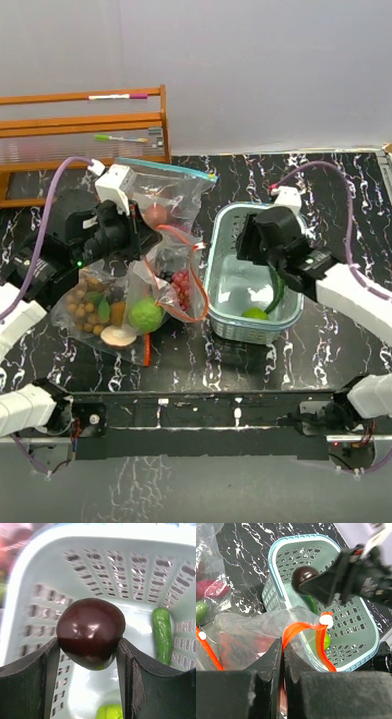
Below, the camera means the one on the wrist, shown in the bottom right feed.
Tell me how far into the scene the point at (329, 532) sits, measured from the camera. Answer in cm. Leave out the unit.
66.2
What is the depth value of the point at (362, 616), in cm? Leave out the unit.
40.1
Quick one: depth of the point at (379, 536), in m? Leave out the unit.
0.235
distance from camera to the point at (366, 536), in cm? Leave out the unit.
66.7
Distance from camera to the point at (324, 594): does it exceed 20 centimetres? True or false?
True
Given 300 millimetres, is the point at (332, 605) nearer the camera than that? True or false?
False
